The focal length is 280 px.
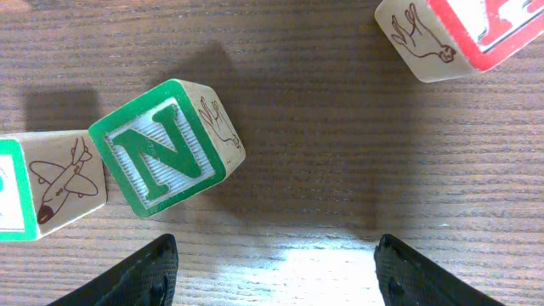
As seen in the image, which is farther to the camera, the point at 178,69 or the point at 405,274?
the point at 178,69

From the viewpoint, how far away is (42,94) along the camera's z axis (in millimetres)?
105

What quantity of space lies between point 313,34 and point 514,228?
0.326ft

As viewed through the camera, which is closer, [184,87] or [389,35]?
[184,87]

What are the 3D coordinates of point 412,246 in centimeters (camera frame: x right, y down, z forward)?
(5.2, 3.5, 10.2)

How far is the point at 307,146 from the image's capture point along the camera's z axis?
100 mm

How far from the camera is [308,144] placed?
0.100 meters

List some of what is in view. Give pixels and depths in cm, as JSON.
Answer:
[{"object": "red-bordered cube", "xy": [460, 34], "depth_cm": 6.3}, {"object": "green-bordered airplane cube", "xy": [51, 184], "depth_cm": 8.2}]

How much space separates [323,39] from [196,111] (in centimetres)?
5.2

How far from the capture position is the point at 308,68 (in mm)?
95

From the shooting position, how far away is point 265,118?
99mm

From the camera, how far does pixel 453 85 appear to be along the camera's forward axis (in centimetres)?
9.2

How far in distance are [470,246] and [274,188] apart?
2.96 inches

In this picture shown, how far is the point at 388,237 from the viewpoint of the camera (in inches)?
3.50

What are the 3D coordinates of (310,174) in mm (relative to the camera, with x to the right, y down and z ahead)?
(13, 8, 101)

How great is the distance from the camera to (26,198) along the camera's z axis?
0.077 m

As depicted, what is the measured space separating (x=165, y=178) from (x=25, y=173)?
0.133 feet

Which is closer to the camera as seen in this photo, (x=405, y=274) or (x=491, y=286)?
(x=405, y=274)
